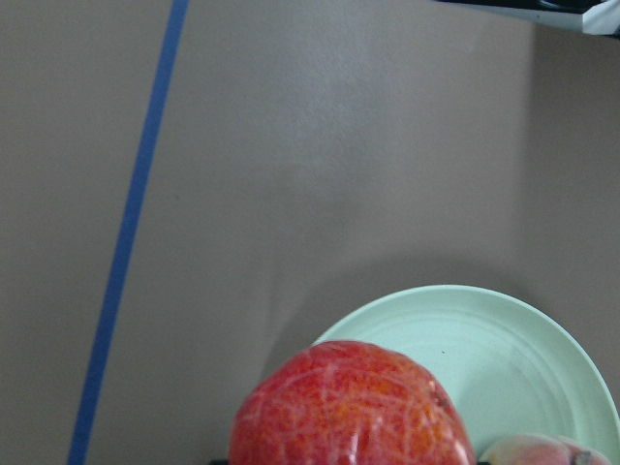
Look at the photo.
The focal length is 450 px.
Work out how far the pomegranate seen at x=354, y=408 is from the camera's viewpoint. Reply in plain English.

Looks like 18.0 centimeters.

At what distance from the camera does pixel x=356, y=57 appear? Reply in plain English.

It's roughly 31.3 centimeters from the lens.

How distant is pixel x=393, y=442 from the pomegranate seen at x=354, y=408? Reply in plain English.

roughly 1.9 centimeters

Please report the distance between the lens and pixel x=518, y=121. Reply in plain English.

It's roughly 32.2 centimeters from the lens.

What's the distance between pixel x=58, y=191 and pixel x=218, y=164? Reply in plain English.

roughly 10.0 centimeters

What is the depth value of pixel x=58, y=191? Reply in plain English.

Depth: 28.0 centimeters.

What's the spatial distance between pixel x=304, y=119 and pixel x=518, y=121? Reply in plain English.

It comes to 15.5 centimeters.

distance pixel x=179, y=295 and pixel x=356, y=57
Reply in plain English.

My estimate is 20.1 centimeters.

